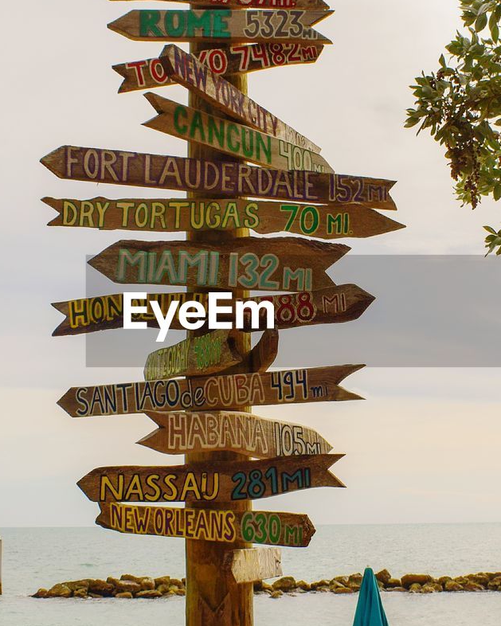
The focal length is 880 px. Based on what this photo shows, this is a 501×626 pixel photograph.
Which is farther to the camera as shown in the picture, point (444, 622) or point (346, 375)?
point (444, 622)

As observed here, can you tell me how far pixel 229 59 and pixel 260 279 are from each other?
141 centimetres

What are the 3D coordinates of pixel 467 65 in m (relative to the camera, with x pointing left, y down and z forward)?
(-1.32, -1.51, 5.48)

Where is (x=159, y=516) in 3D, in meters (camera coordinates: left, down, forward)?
(0.53, 1.18, 5.12)

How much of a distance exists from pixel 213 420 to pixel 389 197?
1824 millimetres

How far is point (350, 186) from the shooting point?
5.59 meters

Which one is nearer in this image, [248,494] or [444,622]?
[248,494]

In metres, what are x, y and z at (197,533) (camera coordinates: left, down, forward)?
(0.31, 1.27, 5.10)

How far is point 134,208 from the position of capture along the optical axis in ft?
17.2

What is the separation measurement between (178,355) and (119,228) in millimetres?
842

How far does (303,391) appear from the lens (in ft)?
17.1

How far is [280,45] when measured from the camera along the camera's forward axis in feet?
18.4

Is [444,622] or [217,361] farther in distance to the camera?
[444,622]

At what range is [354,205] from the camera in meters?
5.53

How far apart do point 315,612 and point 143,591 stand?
9281 mm

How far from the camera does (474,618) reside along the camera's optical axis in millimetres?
37722

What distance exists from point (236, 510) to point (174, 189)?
6.34ft

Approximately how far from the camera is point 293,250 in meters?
5.43

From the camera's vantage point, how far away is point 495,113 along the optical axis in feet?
16.7

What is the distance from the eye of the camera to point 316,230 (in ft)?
18.1

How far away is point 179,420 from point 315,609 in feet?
121
